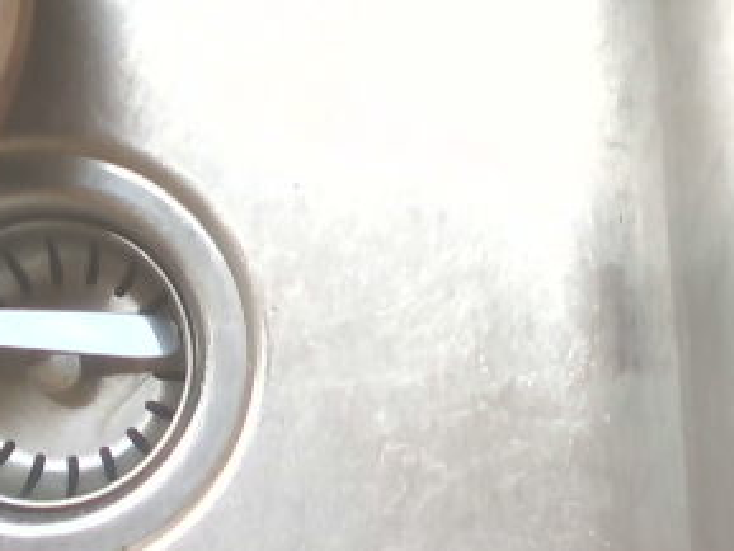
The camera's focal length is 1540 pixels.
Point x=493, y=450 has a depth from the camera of 39.5 cm.
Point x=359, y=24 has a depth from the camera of 40.7 cm.
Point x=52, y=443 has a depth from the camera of 40.5 cm.
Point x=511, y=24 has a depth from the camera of 40.7 cm.
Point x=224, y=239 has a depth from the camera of 40.4 cm.
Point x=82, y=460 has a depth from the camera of 40.3 cm.
